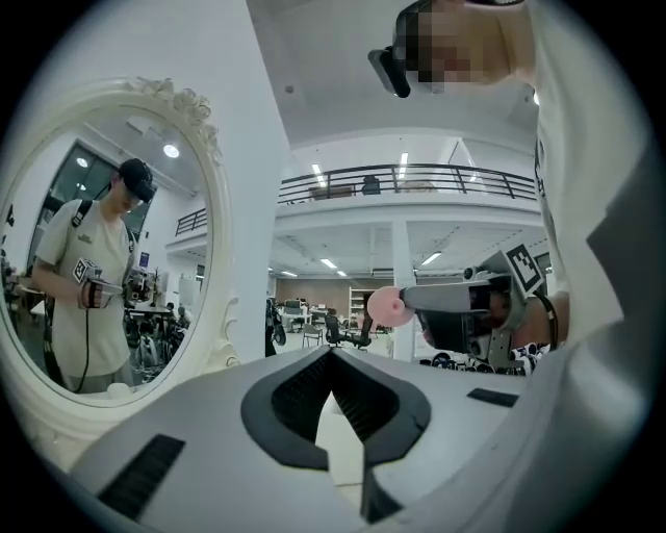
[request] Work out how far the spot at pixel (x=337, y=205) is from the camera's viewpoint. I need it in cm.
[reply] 257.8 cm
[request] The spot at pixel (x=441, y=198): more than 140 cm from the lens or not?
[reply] yep
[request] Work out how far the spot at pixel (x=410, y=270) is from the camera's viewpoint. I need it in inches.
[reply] 85.5 in
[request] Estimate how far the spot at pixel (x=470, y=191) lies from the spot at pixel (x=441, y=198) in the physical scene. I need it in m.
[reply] 0.960 m
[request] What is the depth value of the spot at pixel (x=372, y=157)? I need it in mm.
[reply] 4092 mm
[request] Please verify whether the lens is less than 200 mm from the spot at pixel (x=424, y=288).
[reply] yep
